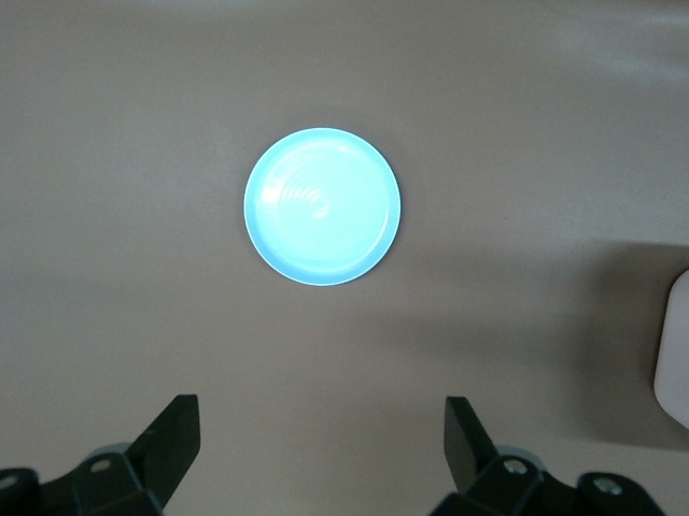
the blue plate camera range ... 50.5 centimeters
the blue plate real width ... 18.5 centimeters
